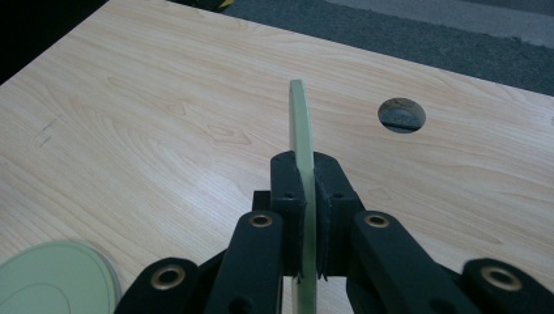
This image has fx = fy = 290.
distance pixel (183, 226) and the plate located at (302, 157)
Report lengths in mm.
roughly 219 millimeters
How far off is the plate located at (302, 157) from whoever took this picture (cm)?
roughly 9.7 centimeters
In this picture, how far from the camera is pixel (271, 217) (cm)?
roughly 7.3 centimeters
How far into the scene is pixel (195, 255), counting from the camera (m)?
roughly 0.263 meters
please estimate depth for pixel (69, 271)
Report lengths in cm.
roughly 26.1 centimeters
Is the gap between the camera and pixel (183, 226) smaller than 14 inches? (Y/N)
Y
